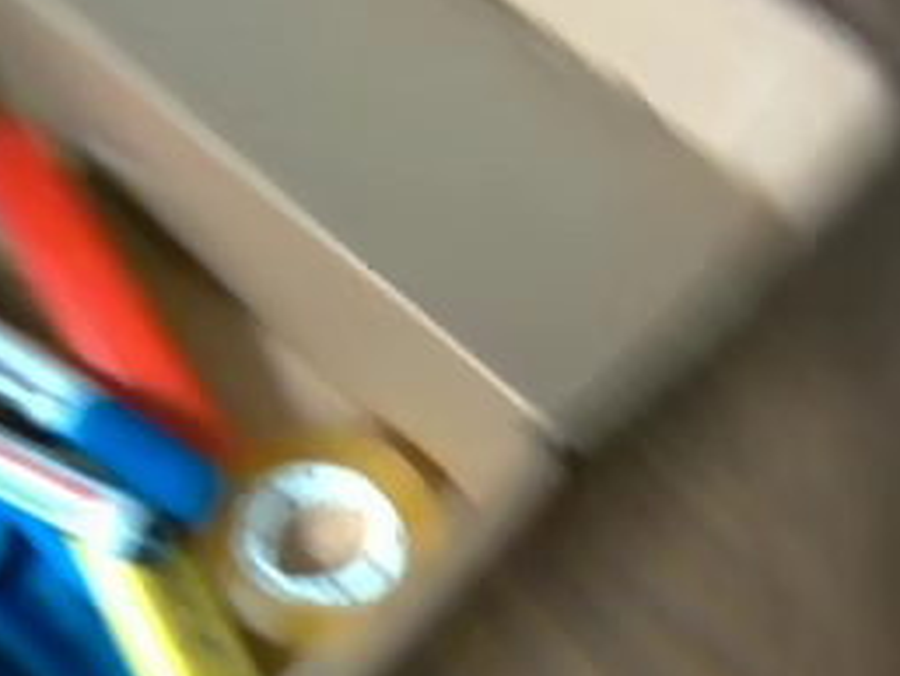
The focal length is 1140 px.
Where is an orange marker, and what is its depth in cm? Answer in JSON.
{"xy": [99, 306], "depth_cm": 27.4}
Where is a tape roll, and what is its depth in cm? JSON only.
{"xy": [334, 523], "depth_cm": 27.3}
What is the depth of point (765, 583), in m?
0.279
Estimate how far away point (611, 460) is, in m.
0.288
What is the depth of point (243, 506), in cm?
27.7
